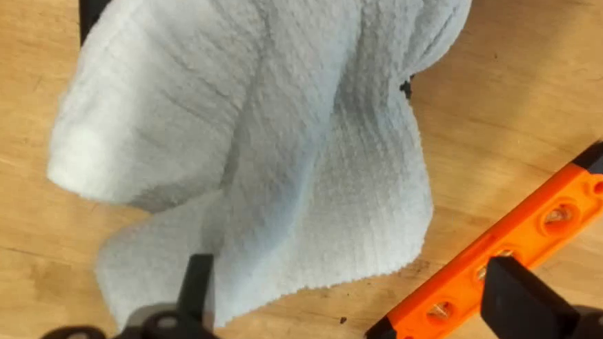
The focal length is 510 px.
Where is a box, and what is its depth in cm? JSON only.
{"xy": [92, 1], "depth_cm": 18.8}
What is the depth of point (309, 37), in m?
0.164
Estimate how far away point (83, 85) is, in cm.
18.6
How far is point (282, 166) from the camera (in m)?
0.181
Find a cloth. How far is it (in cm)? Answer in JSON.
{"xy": [281, 123], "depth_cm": 17.4}
